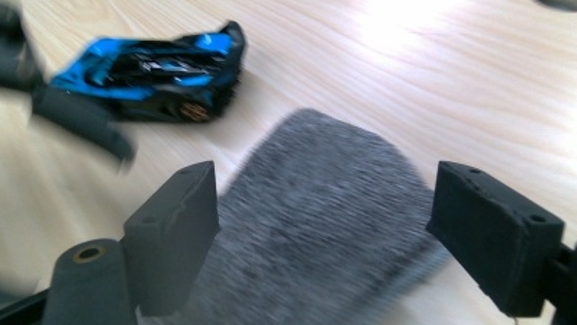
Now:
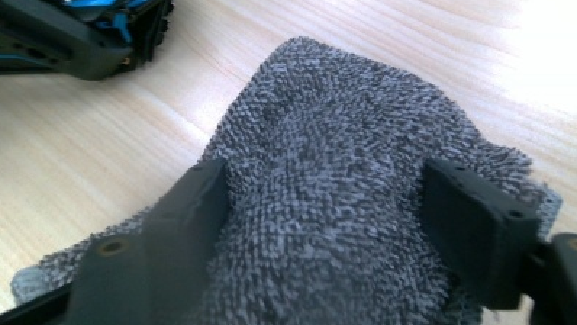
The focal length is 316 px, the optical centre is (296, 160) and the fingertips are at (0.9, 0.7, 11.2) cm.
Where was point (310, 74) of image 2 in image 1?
[308, 133]
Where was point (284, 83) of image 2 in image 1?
[290, 138]
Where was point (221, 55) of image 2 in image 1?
[258, 118]
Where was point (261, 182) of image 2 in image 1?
[261, 198]
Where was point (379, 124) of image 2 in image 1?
[345, 165]
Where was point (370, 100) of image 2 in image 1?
[344, 151]
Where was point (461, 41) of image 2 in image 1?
[435, 114]
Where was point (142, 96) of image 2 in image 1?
[203, 142]
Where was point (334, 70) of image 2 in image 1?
[324, 131]
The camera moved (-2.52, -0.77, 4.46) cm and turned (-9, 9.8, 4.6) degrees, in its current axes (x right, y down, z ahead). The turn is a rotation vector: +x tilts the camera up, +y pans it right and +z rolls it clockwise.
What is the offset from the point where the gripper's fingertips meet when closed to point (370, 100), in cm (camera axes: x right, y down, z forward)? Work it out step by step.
Same point in image 1: (344, 151)
Lens distortion: small
Without the rotation = (344, 151) rotated by (9, -9.8, -4.6) degrees = (287, 99)
Disparity in x = 287 - 370 = -83 px
Pixels from centre = 287 - 296 = -9 px
Depth = (focal length * move right - pixels from centre * move ahead) / disparity = (316 * (-2.52) - (-9) * 4.46) / (-83) = (-796.32 - (-40.14)) / (-83) = -756.18 / (-83) = 9.1 cm
Right of the camera = (x - centre x) * depth / focal length = (370 - 296) * 9.1 / 316 = 2.1 cm
Down from the camera = (y - centre y) * depth / focal length = (100 - 160) * 9.1 / 316 = -1.7 cm
From the fingertips = (right, down, depth) - fingertips = (2.1, -1.7, 9.1) - (0.9, 0.7, 11.2) = (1.2, -2.4, -2.1) cm
Would closing now pinch that exact spot? no
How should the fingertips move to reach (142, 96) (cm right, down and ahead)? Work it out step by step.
Same point in image 1: (203, 142)
Lens distortion: small
Without the rotation = (203, 142) rotated by (9, -9.8, -4.6) degrees = (134, 99)
Disparity in x = 134 - 142 = -8 px, too small to triangulate
Depth by eye ≈ 13.6 cm
Right of the camera = (x - centre x) * depth / focal length = (142 - 296) * 13.6 / 316 = -6.6 cm
Down from the camera = (y - centre y) * depth / focal length = (96 - 160) * 13.6 / 316 = -2.8 cm
From the fingertips = (right, down, depth) - fingertips = (-6.6, -2.8, 13.6) - (0.9, 0.7, 11.2) = (-7.5, -3.5, 2.4) cm
Would closing now pinch that exact spot? no
